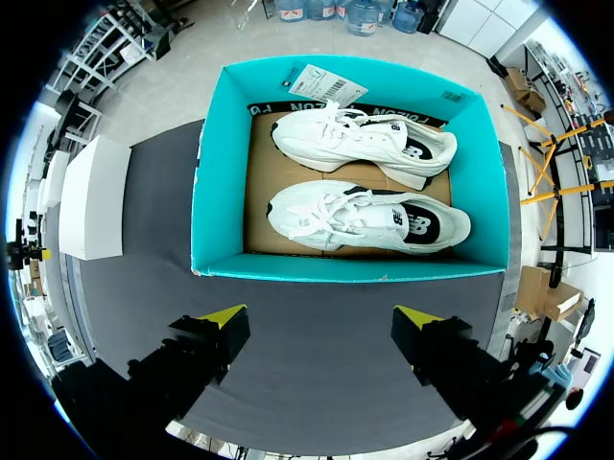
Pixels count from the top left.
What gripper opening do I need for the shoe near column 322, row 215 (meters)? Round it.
My estimate is 0.07 m.
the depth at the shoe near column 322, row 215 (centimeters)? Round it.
Close to 25 cm.
